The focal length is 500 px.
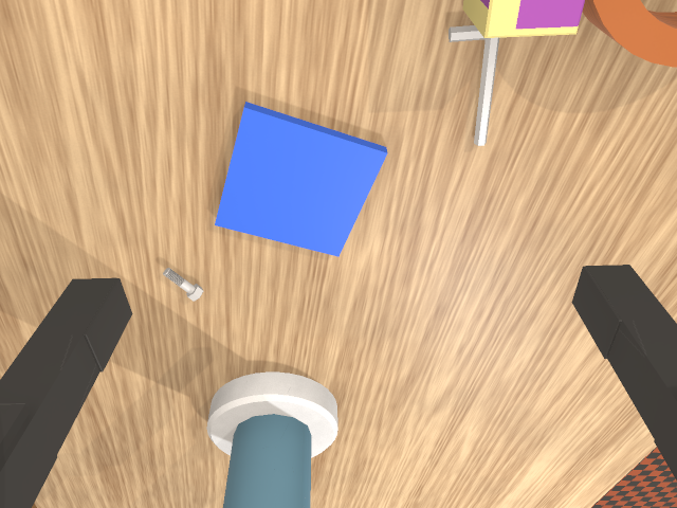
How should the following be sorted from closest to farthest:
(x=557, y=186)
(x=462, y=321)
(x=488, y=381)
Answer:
(x=557, y=186), (x=462, y=321), (x=488, y=381)

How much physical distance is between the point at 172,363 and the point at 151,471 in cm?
15.0

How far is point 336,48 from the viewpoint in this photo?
0.197 meters

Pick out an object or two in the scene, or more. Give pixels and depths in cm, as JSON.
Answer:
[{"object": "tile", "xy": [296, 181], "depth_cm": 23.0}, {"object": "bolt", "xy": [184, 285], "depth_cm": 27.1}, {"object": "hex key", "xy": [486, 76], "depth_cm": 20.0}]

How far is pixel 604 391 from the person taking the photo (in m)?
0.359

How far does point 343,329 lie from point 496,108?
0.516 feet

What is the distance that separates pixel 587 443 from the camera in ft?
1.342

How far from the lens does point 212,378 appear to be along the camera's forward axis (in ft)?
1.100

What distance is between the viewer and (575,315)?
0.998 ft

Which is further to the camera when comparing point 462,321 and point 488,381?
point 488,381

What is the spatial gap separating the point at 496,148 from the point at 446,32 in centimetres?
5.9

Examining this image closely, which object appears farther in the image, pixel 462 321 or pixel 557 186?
pixel 462 321

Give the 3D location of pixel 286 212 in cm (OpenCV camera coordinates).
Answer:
(-2.5, -2.0, 24.1)

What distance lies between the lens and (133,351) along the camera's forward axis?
31.5 cm

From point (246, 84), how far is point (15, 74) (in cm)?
9.0

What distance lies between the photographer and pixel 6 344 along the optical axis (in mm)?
307

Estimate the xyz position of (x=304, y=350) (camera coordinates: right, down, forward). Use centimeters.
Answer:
(-2.2, 6.2, 31.9)

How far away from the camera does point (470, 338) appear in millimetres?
315
